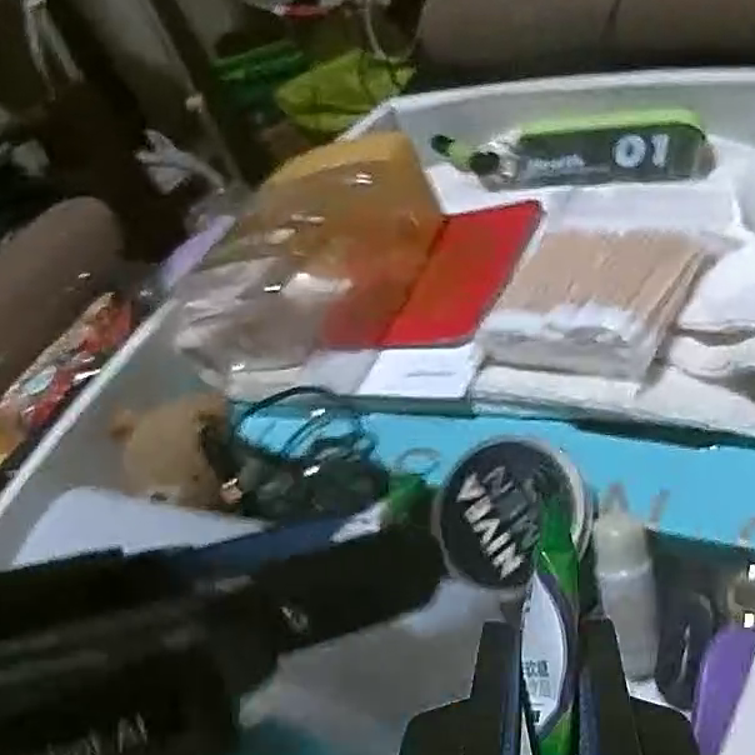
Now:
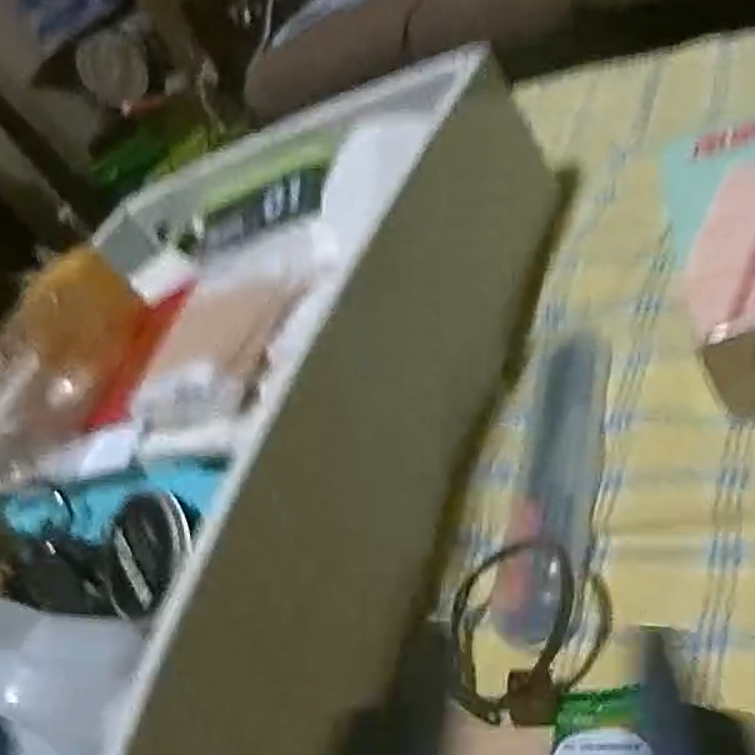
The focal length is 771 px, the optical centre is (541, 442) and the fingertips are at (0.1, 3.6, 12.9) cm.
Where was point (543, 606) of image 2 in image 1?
out of view
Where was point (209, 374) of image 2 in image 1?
[628, 321]
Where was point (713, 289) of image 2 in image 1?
out of view
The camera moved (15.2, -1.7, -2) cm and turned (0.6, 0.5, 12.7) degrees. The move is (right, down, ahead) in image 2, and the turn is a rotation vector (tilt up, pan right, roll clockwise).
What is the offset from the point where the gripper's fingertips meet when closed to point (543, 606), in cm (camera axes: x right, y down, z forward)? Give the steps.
Same point in image 1: out of view, so can't triangulate
Depth ≈ 24.9 cm
Right of the camera = (x - centre x) · depth / focal length = (543 - 541) · 24.9 / 771 = 0.1 cm
Down from the camera = (y - centre y) · depth / focal length = (606 - 442) · 24.9 / 771 = 5.3 cm
From the fingertips = (right, down, depth) - fingertips = (0.1, 5.3, 24.9) - (0.1, 3.6, 12.9) = (0.0, 1.7, 12.0) cm
Between the fingers? no
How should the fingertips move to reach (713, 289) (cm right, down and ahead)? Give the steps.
Same point in image 1: out of view, so can't triangulate
Depth ≈ 24.6 cm
Right of the camera ≈ 5.6 cm
Down from the camera ≈ -5.1 cm
From the fingertips = (right, down, depth) - fingertips = (5.6, -5.1, 24.6) - (0.1, 3.6, 12.9) = (5.5, -8.7, 11.7) cm
Between the fingers? no
